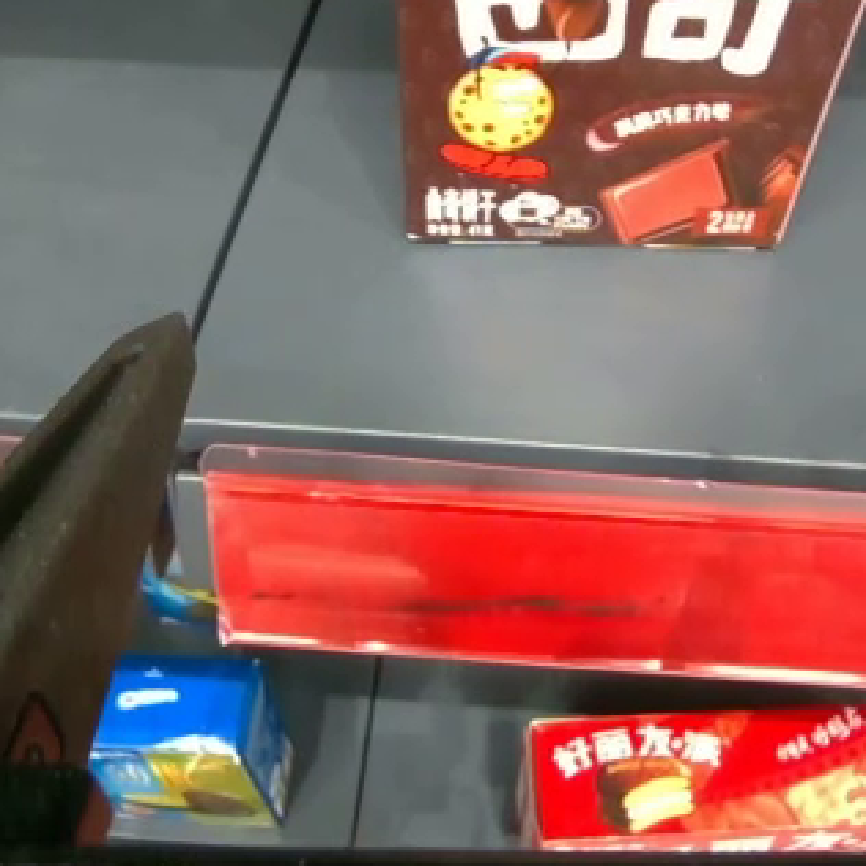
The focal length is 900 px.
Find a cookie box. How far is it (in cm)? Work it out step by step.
Position in the image: (620, 61)
Edges: (401, 65), (845, 65)
Span in the image = 845 - 401 = 444 px
True span ≈ 8.8 cm
Depth = focal length * true span / span in the image = 900 * 8.8 / 444 = 17.8 cm
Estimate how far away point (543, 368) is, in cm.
19.4
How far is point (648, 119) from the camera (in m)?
0.188
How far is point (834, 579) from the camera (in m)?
0.176
